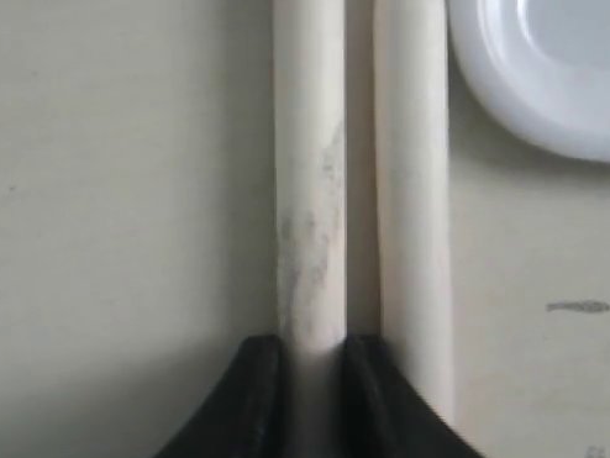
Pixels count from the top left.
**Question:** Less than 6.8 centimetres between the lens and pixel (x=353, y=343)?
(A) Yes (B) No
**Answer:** (B) No

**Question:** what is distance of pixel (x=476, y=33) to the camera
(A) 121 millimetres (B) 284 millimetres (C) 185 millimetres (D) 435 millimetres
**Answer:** (A) 121 millimetres

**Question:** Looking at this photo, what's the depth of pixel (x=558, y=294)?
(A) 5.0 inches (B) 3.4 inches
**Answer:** (A) 5.0 inches

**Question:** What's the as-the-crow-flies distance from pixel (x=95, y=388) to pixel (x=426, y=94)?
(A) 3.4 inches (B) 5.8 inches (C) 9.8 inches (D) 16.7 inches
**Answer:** (A) 3.4 inches

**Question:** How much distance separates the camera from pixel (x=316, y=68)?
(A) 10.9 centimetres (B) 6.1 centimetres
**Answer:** (A) 10.9 centimetres

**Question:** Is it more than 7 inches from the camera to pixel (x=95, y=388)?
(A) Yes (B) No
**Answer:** (B) No

